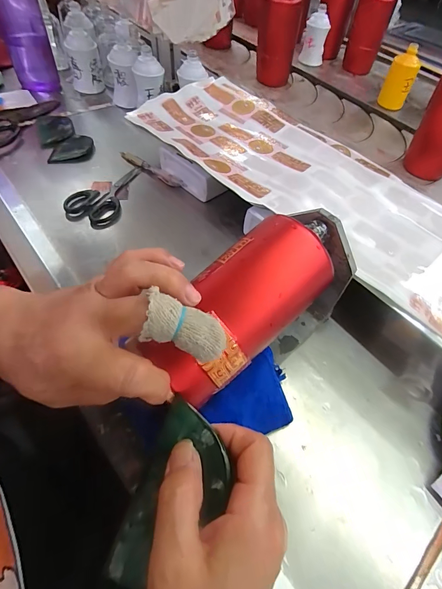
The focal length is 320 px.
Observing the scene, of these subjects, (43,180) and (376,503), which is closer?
(376,503)

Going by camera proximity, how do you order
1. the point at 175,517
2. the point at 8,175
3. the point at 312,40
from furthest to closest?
the point at 312,40 > the point at 8,175 > the point at 175,517

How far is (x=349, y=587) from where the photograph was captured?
267 millimetres

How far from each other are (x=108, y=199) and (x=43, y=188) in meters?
0.106

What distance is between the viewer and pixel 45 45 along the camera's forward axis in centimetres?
59.1

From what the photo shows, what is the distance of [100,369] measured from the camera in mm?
196

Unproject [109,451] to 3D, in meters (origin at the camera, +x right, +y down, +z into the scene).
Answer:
(-0.085, 0.119, 0.295)

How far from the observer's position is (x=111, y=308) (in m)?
0.202

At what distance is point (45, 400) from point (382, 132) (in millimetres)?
675

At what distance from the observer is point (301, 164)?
0.455 metres

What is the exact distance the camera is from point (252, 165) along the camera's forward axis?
1.489ft

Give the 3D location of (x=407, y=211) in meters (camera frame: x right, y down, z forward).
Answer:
(0.266, -0.120, 0.418)

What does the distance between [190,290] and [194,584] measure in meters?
0.138

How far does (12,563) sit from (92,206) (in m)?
0.357

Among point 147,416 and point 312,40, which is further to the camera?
point 312,40

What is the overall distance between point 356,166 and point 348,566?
461mm

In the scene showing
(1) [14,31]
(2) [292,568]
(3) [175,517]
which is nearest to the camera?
(3) [175,517]

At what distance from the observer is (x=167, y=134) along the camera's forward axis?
47.6cm

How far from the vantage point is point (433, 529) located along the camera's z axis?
0.281 metres

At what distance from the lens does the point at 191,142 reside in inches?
18.72

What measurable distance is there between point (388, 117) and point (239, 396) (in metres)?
0.646

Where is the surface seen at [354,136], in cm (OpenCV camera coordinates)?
(26.4, -31.4, 56.8)
